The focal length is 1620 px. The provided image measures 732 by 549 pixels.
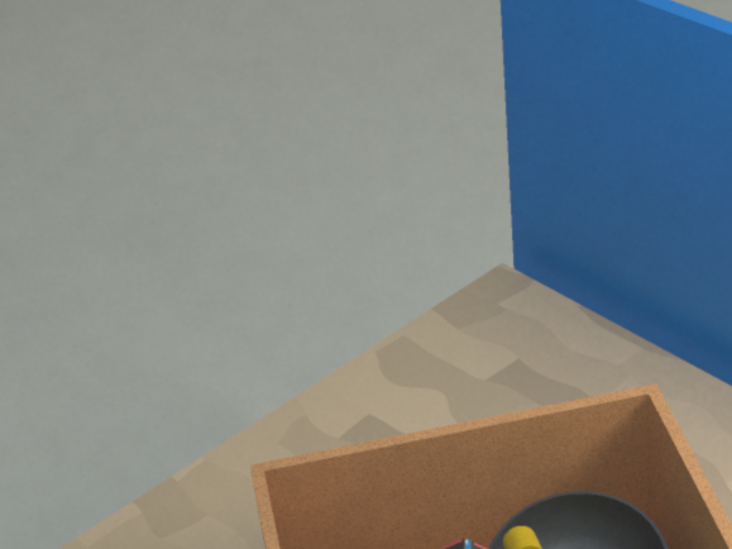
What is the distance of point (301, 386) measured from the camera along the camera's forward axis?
2.812 meters

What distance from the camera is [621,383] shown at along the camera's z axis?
68.97 inches

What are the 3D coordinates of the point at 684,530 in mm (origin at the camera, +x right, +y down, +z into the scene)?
(284, 228, 1447)

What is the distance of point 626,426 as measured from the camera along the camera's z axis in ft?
4.920

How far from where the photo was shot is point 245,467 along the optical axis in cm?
170.2

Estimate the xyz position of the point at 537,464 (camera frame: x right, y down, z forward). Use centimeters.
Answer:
(16.0, 17.7, 150.6)

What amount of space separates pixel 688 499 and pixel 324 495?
1.066 ft

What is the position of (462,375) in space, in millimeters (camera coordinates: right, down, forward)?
(106, 111, 1788)

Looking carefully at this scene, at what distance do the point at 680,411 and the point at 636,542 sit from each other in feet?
1.008

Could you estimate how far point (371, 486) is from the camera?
1.482 meters

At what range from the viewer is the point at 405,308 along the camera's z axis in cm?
296.2

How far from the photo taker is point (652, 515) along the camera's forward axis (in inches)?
61.04

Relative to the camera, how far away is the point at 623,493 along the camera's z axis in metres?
1.550

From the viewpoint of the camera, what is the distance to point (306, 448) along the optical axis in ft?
5.631
